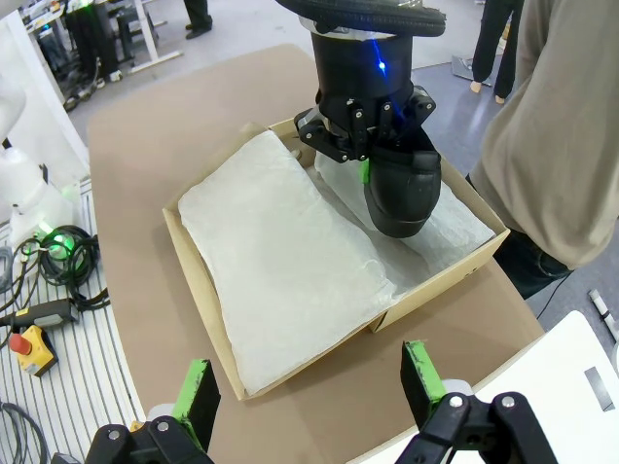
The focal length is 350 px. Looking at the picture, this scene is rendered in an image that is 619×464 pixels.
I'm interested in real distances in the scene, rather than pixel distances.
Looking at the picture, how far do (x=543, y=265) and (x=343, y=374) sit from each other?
1.576 feet

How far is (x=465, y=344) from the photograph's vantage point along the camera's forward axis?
1.511ft

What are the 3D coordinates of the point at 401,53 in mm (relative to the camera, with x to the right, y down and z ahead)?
(63, -124, 216)

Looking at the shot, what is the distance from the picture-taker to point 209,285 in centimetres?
51.5

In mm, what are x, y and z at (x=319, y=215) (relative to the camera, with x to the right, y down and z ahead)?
(13, -21, 444)

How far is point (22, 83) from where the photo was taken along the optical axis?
116.3 centimetres

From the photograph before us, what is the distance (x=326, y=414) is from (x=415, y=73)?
2597 millimetres

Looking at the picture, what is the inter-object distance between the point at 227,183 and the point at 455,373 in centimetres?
44.1

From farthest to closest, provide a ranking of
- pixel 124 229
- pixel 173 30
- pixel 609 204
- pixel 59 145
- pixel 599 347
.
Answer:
pixel 173 30, pixel 59 145, pixel 124 229, pixel 609 204, pixel 599 347

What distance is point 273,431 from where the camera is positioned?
1.331ft

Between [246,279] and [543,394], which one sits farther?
[246,279]

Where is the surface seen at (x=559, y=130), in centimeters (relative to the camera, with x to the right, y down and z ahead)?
(40.0, -16.5, 45.0)

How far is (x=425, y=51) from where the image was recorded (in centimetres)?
264.6

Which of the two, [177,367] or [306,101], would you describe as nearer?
[177,367]

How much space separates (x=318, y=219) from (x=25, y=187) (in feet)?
2.114

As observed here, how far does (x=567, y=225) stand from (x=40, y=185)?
1.058 meters

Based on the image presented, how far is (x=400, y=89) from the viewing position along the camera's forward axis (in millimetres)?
258

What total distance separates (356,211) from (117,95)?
2.619 metres

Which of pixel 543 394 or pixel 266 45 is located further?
pixel 266 45

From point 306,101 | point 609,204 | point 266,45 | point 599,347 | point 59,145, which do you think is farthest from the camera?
point 266,45

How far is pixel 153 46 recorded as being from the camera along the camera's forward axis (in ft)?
7.894

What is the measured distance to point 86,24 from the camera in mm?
2087

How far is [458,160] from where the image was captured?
1.913 m
